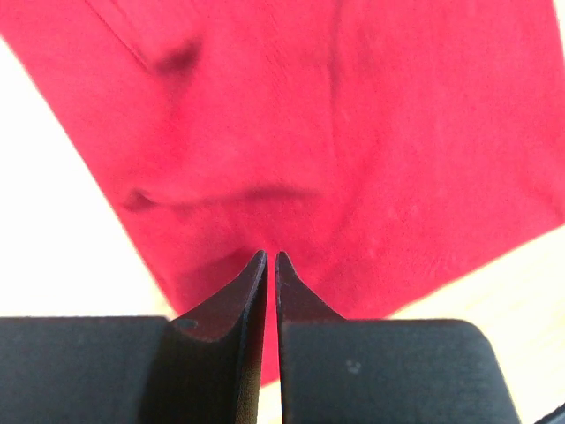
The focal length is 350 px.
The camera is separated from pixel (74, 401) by 0.03 meters.
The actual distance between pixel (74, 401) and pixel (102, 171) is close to 0.14 meters.
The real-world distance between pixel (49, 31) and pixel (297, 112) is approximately 0.11 meters.
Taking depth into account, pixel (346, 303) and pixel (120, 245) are 0.12 meters apart.
